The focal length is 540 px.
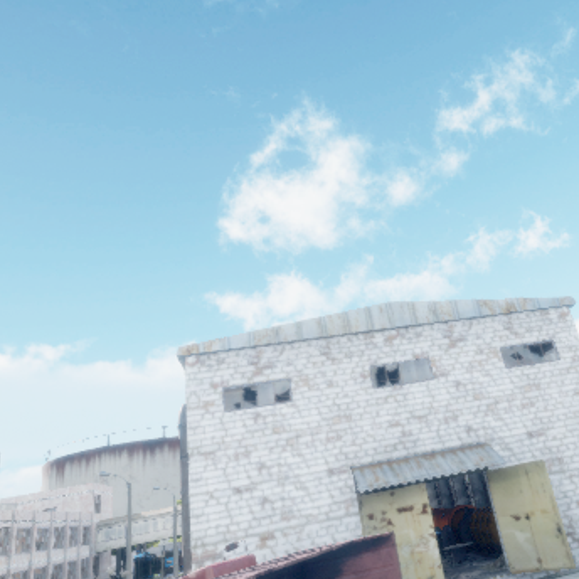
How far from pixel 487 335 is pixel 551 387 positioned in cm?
375

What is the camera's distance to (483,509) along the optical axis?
2946 cm

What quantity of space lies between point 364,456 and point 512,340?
8.97 metres

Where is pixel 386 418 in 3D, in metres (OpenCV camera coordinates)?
(4.38, 5.64, 23.55)

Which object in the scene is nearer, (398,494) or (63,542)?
(398,494)

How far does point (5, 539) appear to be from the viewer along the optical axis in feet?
172

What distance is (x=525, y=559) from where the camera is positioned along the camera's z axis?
2084cm

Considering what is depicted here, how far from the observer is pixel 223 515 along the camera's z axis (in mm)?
22241

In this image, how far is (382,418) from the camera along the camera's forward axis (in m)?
23.6

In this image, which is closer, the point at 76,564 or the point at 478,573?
the point at 478,573

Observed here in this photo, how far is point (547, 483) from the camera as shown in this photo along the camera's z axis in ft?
67.4

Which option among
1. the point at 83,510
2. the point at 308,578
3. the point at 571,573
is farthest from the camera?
the point at 83,510

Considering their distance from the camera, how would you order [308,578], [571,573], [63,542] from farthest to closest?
[63,542] > [571,573] > [308,578]

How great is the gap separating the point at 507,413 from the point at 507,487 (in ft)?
10.6

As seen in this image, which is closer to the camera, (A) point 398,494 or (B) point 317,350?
(A) point 398,494

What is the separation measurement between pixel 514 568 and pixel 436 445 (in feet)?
17.8

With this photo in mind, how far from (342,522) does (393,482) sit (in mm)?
2715

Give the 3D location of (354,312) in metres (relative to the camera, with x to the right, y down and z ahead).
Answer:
(3.19, 1.10, 25.06)

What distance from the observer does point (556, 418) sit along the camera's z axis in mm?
23500

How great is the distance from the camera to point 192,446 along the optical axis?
913 inches

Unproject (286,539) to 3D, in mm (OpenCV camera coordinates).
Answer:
(134, 9657, 21893)

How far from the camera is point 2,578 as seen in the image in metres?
51.4

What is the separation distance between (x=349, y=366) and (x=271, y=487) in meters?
5.85
